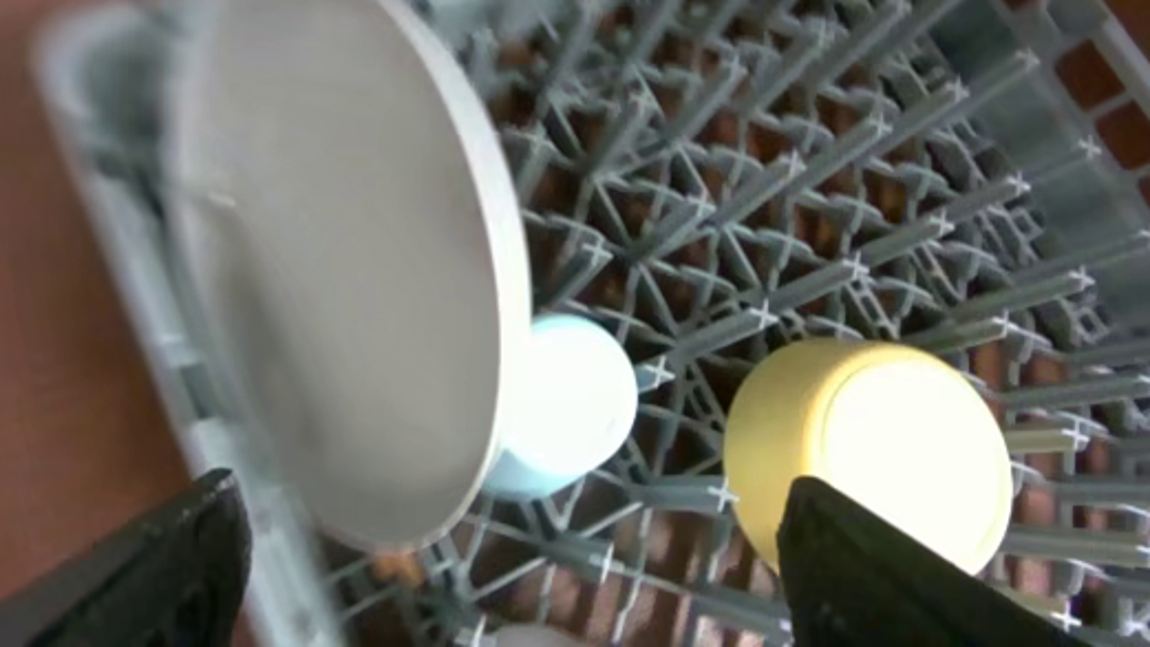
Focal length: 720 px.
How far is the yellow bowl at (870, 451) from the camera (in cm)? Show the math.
Actual span ≈ 11.7 cm
Edges: (722, 454), (1009, 457)
Span in pixels = sqrt((1009 - 722)^2 + (457 - 454)^2) = 287 px
Distance from the camera = focal length * actual span / span in pixels = 720 * 11.7 / 287 = 29.4 cm
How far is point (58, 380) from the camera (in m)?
0.329
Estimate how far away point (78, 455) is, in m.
0.321
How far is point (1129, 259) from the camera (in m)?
0.415
